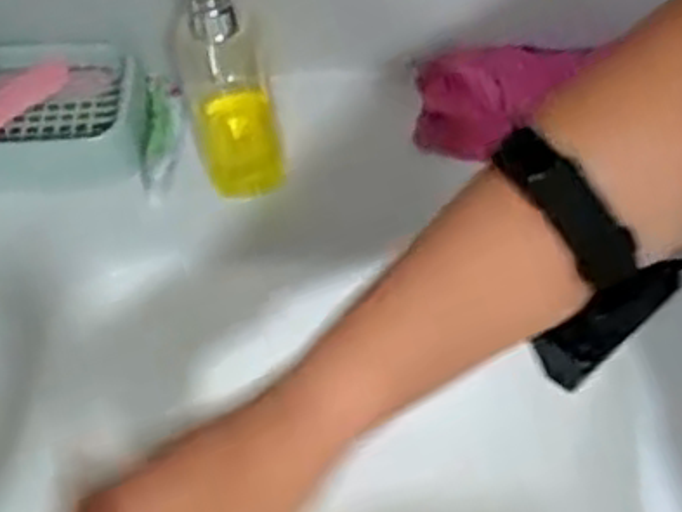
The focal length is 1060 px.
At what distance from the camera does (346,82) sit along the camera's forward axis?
67.7cm

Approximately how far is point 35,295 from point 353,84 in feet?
0.753

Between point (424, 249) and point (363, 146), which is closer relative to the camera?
point (424, 249)

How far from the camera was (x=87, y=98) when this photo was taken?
26.57 inches

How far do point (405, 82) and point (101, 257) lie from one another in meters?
0.215

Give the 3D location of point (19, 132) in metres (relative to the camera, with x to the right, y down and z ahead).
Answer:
(-0.197, -0.077, 0.667)

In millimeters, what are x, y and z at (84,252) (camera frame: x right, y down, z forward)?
(-148, -3, 633)

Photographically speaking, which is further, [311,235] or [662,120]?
[311,235]

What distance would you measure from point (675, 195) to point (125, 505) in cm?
24.0

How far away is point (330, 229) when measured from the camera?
644 millimetres

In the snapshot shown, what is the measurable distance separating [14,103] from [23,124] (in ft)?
0.045

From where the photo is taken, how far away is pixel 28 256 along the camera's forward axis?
2.074 feet

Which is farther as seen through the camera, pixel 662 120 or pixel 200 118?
pixel 200 118

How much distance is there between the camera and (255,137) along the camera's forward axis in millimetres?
647

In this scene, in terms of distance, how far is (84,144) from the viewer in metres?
0.639

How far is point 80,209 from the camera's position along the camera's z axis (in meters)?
0.642

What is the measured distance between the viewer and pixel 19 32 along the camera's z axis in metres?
0.738

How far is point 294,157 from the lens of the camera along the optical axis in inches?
25.56

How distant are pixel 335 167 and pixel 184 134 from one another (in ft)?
0.313

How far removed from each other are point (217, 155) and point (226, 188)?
0.020 meters

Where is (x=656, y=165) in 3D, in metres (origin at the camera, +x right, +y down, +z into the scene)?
(0.120, -0.034, 0.395)
